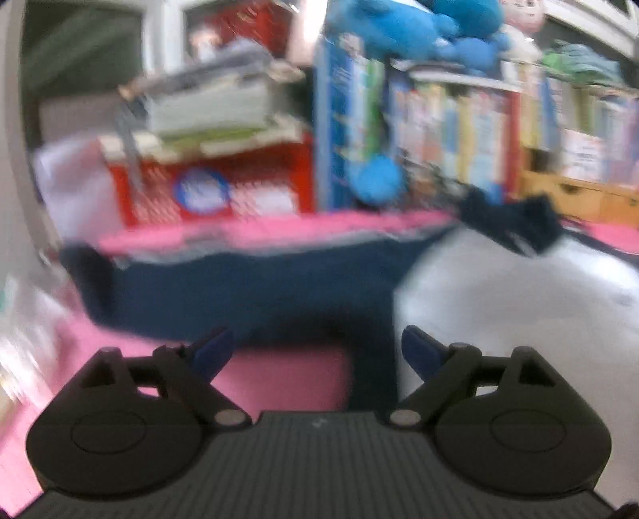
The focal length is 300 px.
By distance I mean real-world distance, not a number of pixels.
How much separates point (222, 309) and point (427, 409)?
9.07 inches

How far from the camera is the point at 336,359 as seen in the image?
208 mm

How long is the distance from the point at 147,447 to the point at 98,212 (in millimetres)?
512

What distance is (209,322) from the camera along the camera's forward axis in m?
0.247

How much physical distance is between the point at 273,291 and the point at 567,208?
53.8 centimetres

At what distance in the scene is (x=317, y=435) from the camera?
0.054 metres

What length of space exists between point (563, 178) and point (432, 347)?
52.9cm

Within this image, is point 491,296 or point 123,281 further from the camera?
point 123,281

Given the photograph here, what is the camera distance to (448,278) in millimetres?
278

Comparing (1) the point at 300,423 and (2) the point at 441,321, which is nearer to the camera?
(1) the point at 300,423

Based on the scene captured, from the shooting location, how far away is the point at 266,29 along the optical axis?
340 mm

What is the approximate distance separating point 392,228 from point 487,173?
9.03 inches

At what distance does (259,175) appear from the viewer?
0.430 meters

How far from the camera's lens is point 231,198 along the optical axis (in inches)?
17.68

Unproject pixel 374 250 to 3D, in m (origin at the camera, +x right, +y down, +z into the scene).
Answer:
(0.061, -0.010, 0.327)

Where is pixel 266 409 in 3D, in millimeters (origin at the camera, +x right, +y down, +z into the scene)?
(-34, 99, 179)

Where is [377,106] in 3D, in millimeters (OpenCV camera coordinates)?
(86, -227, 397)

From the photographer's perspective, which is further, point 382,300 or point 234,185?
point 234,185

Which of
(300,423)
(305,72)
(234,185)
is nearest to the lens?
(300,423)

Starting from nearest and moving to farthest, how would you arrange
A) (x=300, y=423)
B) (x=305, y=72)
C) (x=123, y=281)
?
1. (x=300, y=423)
2. (x=123, y=281)
3. (x=305, y=72)

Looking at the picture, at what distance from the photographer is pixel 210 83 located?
340 millimetres

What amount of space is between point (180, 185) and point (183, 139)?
10.7cm

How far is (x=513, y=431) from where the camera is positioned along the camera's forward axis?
4.6 centimetres
